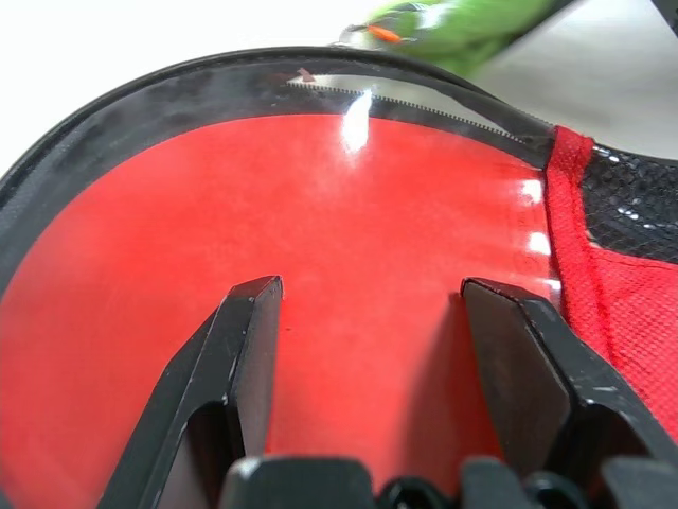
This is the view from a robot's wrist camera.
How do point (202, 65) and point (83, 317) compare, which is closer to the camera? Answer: point (83, 317)
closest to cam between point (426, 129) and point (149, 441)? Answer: point (149, 441)
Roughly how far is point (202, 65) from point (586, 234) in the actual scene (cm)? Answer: 13.3 cm
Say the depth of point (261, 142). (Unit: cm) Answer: 13.7 cm
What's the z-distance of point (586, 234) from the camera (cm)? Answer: 11.8 cm
